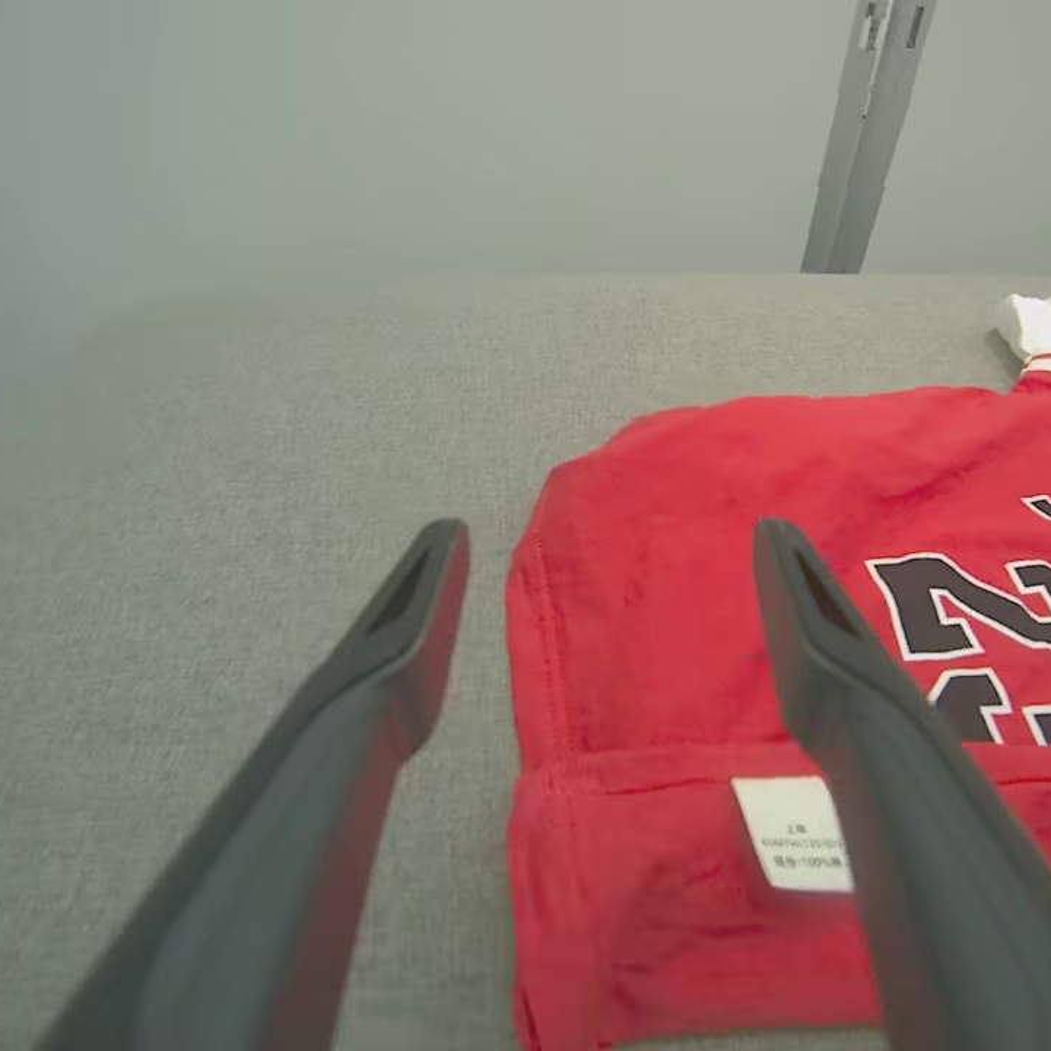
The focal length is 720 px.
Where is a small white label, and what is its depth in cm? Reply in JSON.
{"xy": [786, 805], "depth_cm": 18.3}
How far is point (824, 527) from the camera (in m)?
0.263
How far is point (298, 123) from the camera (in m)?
0.659
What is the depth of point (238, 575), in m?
0.267
